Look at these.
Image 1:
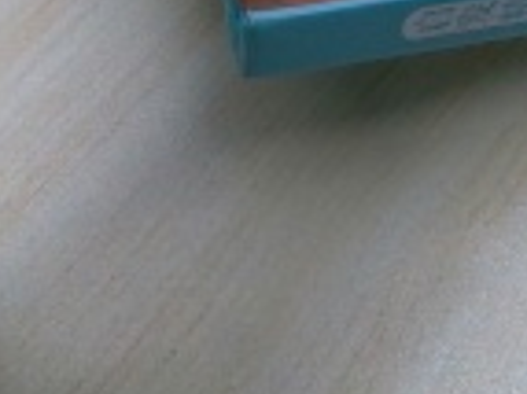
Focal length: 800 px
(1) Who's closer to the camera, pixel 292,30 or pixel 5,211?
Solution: Pixel 292,30, I think.
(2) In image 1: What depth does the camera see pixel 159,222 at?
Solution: 10.3 cm.
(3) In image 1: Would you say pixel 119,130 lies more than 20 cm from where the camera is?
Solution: No
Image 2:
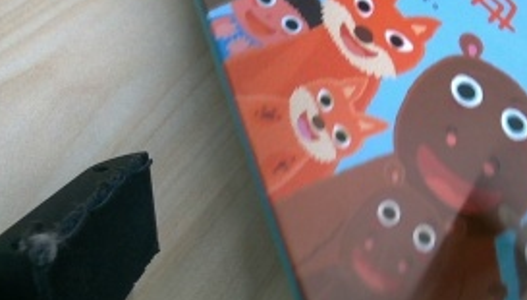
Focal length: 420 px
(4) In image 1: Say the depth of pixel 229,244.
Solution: 10.3 cm, roughly.
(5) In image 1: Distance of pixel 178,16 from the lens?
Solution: 11.8 cm.
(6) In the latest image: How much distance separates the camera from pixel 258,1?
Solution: 10.2 cm or so.
